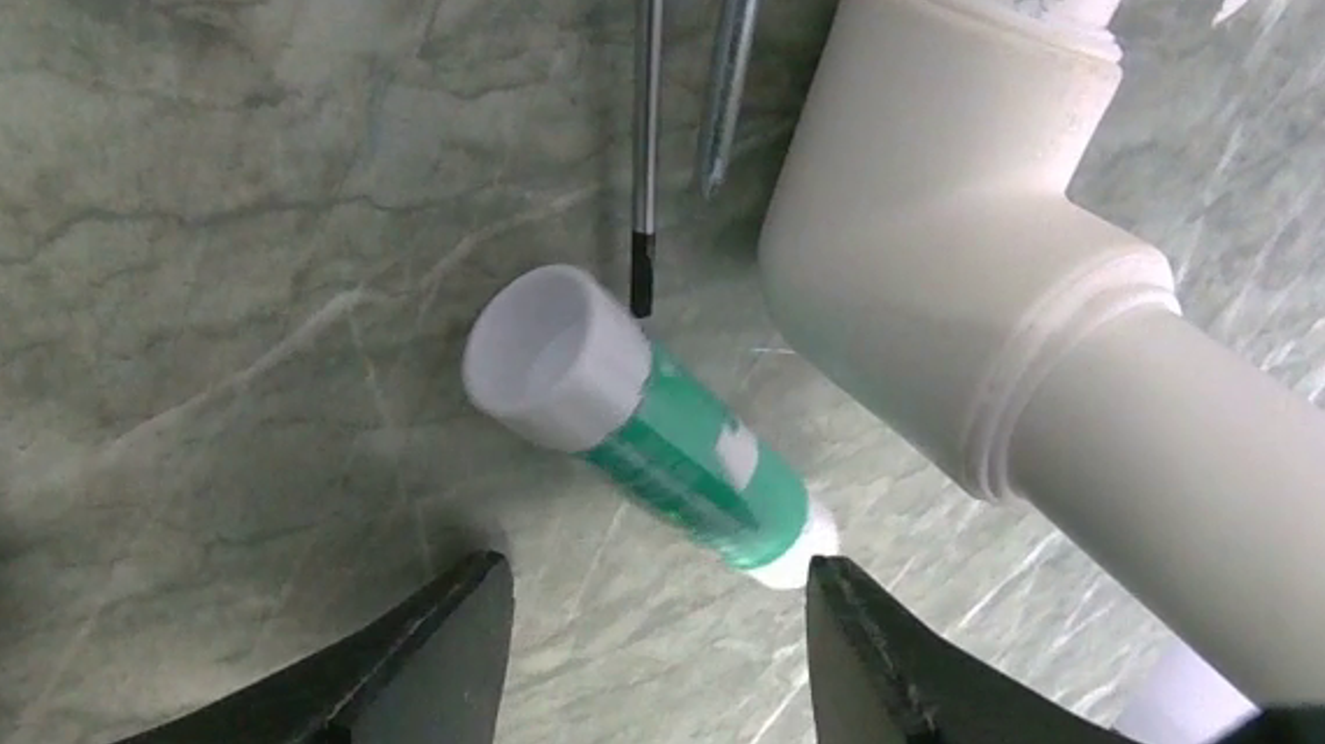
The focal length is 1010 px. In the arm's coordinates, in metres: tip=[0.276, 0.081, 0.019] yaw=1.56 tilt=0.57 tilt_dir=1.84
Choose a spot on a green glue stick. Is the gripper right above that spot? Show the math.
Green glue stick: at (647, 428)
Where the gripper would land: (609, 509)
Offset right in the image ≈ -0.002 m
Offset up in the image ≈ 0.032 m
Image right, in the arm's axes = (cos(yaw), sin(yaw)) = (cos(1.56), sin(1.56)) = (0.011, 1.000)
Image up, in the arm's axes = (-sin(yaw), cos(yaw)) = (-1.000, 0.011)
Move = offset right × image right + offset up × image up = -0.002 × (0.011, 1.000) + 0.032 × (-1.000, 0.011) = (-0.032, -0.002) m
New position = tip + move = (0.276, 0.081) + (-0.032, -0.002) = (0.244, 0.079) m
Length of the move = √((-0.032)² + (-0.002)²) = 0.032 m
Lined up (within 0.02 m)? 0.032 ≥ 0.02, so no
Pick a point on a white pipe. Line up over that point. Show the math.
White pipe: at (996, 289)
Where the gripper would land: (609, 509)
Offset right in the image ≈ 0.027 m
Offset up in the image ≈ 0.054 m
Image right, in the arm's axes = (cos(yaw), sin(yaw)) = (cos(1.56), sin(1.56)) = (0.011, 1.000)
Image up, in the arm's axes = (-sin(yaw), cos(yaw)) = (-1.000, 0.011)
Move = offset right × image right + offset up × image up = 0.027 × (0.011, 1.000) + 0.054 × (-1.000, 0.011) = (-0.054, 0.028) m
New position = tip + move = (0.276, 0.081) + (-0.054, 0.028) = (0.222, 0.109) m
Length of the move = √((-0.054)² + 0.028²) = 0.061 m
Lined up to begin with (within 0.02 m)? 0.061 ≥ 0.02, so no
